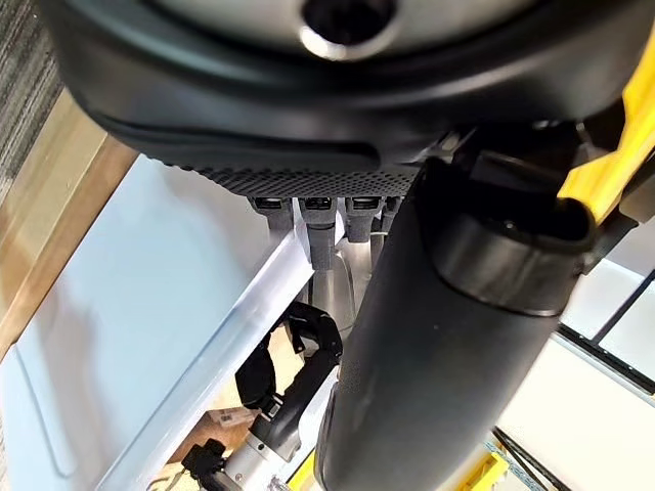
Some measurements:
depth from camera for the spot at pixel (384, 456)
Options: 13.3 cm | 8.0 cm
8.0 cm

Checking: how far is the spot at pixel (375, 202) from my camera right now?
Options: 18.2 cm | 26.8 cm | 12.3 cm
12.3 cm

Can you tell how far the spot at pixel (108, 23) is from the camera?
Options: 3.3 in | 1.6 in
1.6 in

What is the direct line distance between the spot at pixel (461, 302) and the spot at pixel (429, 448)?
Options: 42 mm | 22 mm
42 mm

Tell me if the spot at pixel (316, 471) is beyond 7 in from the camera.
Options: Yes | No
No

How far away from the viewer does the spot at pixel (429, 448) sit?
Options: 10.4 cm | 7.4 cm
7.4 cm

